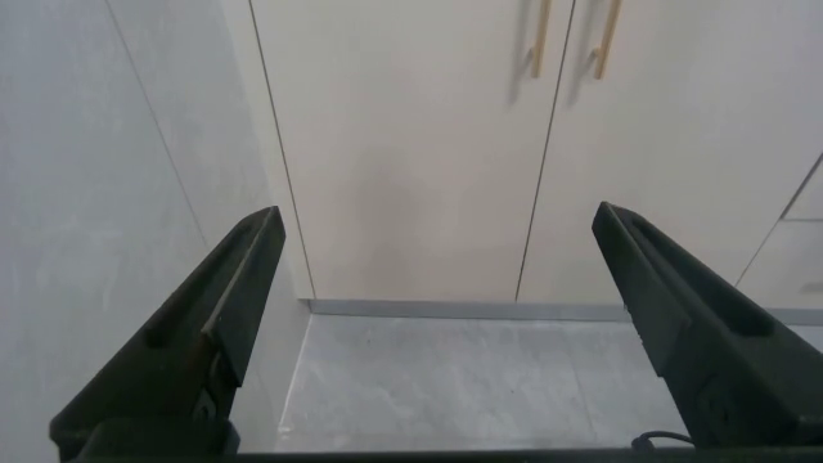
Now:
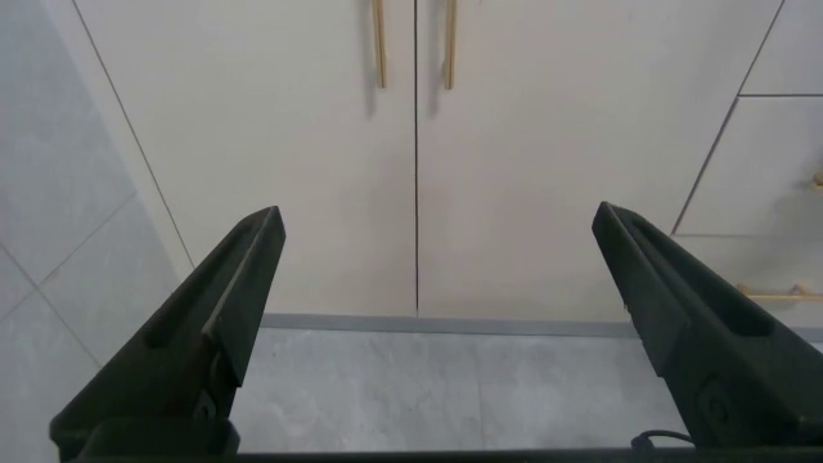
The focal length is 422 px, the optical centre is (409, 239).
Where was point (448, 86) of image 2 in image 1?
[597, 76]
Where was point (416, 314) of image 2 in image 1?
[514, 299]
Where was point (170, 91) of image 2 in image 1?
[321, 80]
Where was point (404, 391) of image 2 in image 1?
[503, 375]
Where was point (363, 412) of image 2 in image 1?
[467, 394]
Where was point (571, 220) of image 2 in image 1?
[682, 206]
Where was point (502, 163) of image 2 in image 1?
[627, 151]
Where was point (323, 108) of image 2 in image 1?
[467, 97]
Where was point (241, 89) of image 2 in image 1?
[391, 78]
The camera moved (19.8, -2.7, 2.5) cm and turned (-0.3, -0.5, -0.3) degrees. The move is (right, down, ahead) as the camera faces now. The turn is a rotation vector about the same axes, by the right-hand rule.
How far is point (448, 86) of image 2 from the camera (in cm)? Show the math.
Match in image 1: (597, 76)
Lens distortion: small
Corrected for the turn = (597, 76) rotated by (0.3, 0.5, 0.3) degrees = (603, 74)
Disparity in x = 603 - 448 = 155 px
Pixels from centre = 603 - 409 = 194 px
Depth = (focal length * move right - pixels from centre * move ahead) / disparity = (422 * 19.8 - 194 * 2.5) / 155 = (8355.6 - 485) / 155 = 7870.6 / 155 = 50.8 cm
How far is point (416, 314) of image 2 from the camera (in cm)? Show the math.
Match in image 1: (514, 299)
Lens distortion: small
Corrected for the turn = (514, 299) rotated by (0.3, 0.5, 0.3) degrees = (518, 297)
Disparity in x = 518 - 416 = 102 px
Pixels from centre = 518 - 409 = 109 px
Depth = (focal length * move right - pixels from centre * move ahead) / disparity = (422 * 19.8 - 109 * 2.5) / 102 = (8355.6 - 272.5) / 102 = 8083.1 / 102 = 79.2 cm
